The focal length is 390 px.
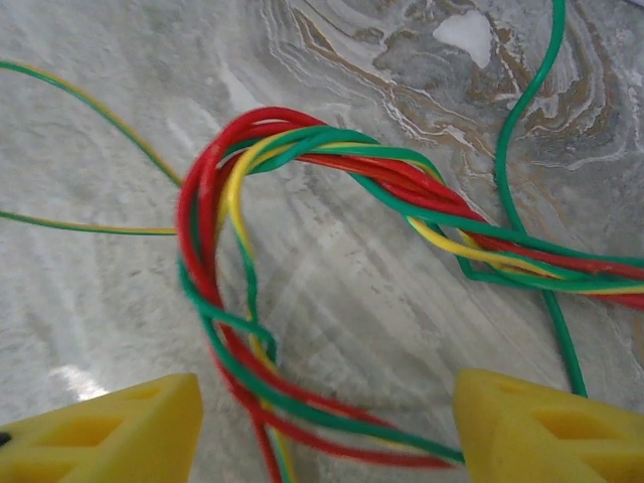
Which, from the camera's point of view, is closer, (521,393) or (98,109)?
(521,393)

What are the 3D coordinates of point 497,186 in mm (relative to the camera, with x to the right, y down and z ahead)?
(55, -18, 124)

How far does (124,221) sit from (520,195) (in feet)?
0.412

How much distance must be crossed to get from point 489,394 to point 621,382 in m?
0.068

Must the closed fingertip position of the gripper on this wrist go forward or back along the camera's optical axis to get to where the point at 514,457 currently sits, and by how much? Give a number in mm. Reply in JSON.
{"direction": "back", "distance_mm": 28}

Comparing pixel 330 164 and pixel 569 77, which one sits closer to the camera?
pixel 330 164

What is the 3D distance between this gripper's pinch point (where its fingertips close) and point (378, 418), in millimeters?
29

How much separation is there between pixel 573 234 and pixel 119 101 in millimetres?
153

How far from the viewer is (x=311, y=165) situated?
12.6 cm

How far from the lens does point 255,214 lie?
0.123 meters

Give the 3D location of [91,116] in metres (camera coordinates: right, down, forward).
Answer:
(-0.077, -0.042, 0.130)

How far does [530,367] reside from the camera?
11.5cm

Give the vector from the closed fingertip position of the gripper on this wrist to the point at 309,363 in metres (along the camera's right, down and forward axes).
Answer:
(-0.005, 0.000, 0.022)

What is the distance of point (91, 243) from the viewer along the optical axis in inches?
4.82

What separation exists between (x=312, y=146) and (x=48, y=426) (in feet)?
0.255

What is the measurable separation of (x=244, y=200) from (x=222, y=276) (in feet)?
0.080

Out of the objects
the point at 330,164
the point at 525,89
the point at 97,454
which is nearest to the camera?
the point at 97,454

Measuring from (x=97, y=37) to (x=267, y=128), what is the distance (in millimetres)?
86

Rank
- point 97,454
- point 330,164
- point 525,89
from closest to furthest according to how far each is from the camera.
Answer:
1. point 97,454
2. point 330,164
3. point 525,89

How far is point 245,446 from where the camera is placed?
0.112m

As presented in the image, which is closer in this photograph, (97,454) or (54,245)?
(97,454)

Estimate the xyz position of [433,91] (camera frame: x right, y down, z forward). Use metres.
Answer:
(0.037, -0.050, 0.130)

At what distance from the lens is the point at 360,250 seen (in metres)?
0.121

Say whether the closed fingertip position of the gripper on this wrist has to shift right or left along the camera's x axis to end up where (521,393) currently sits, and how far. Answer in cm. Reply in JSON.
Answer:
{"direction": "right", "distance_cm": 3.8}

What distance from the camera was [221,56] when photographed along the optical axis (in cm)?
13.3

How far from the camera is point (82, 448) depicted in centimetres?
6.1

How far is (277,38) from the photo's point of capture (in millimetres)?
134
